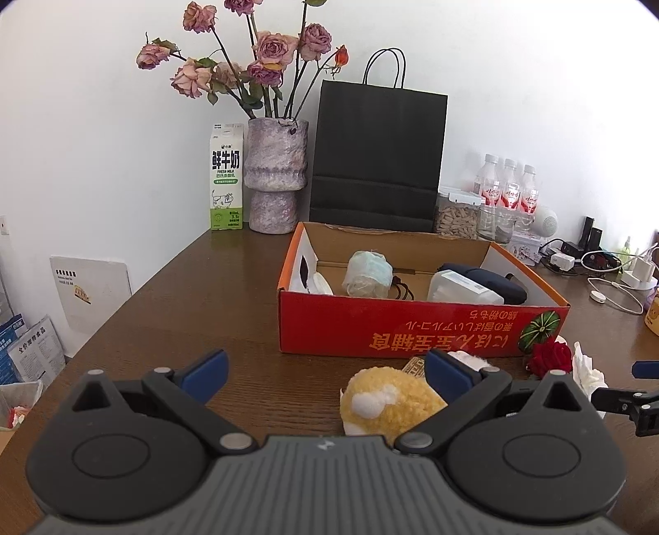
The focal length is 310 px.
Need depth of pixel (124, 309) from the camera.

Somewhere near 34.0 centimetres.

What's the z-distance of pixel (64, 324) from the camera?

I'd say 94.5 centimetres.

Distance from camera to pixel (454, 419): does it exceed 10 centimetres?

Nope.

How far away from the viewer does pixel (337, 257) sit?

I'd say 49.8 centimetres.

